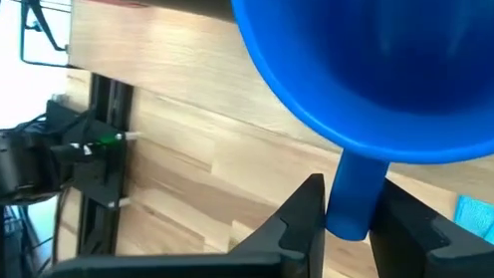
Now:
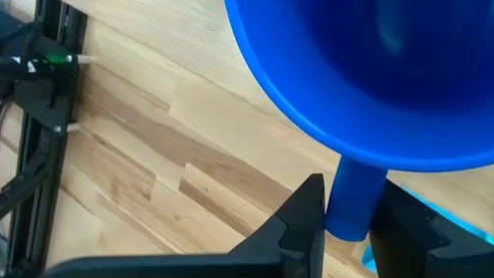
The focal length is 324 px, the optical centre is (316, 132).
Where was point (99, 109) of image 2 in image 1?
[147, 180]
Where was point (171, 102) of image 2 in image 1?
[212, 161]
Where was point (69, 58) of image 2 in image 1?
[118, 136]
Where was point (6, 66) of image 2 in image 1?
[66, 152]
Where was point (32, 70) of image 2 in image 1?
[87, 152]
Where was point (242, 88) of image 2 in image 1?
[281, 125]
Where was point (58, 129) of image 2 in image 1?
[111, 204]
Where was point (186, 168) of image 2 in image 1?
[233, 226]
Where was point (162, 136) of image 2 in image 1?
[207, 196]
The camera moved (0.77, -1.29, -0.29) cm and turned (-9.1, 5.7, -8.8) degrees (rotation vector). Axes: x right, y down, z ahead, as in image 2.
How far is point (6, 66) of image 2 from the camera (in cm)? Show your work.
Same point in image 1: (66, 152)
Lens distortion: small
Corrected for the turn = (66, 152) rotated by (9.1, -5.7, 8.8) degrees = (10, 55)
Parallax in y = 55 − 66 = -11 px
Pixels from centre = 55 − 132 = -77 px
Depth = (focal length × move down − pixels from centre × move ahead) / parallax = (324 × (-1.29) − (-77) × (-0.29)) / (-11) = (-417.96 − 22.33) / (-11) = -440.29 / (-11) = 40.0 cm
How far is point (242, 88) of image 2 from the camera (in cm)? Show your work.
Same point in image 1: (281, 125)
Lens distortion: small
Corrected for the turn = (281, 125) rotated by (9.1, -5.7, 8.8) degrees = (253, 64)
Parallax in y = 64 − 88 = -24 px
Pixels from centre = 64 − 132 = -68 px
Depth = (focal length × move down − pixels from centre × move ahead) / parallax = (324 × (-1.29) − (-68) × (-0.29)) / (-24) = (-417.96 − 19.72) / (-24) = -437.68 / (-24) = 18.2 cm
